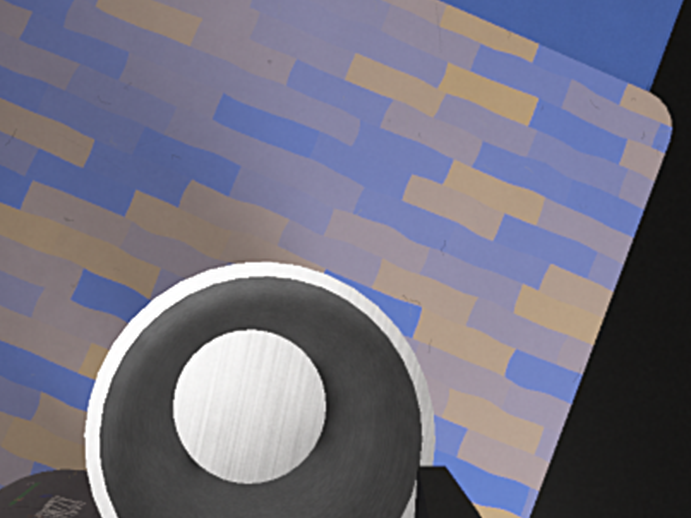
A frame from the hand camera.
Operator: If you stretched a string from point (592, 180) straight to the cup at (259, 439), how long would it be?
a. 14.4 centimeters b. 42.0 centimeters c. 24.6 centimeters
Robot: a. 14.4 centimeters
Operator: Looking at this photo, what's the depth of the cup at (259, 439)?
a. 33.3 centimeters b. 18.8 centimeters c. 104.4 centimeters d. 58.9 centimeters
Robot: a. 33.3 centimeters
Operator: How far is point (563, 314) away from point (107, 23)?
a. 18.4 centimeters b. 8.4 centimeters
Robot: a. 18.4 centimeters
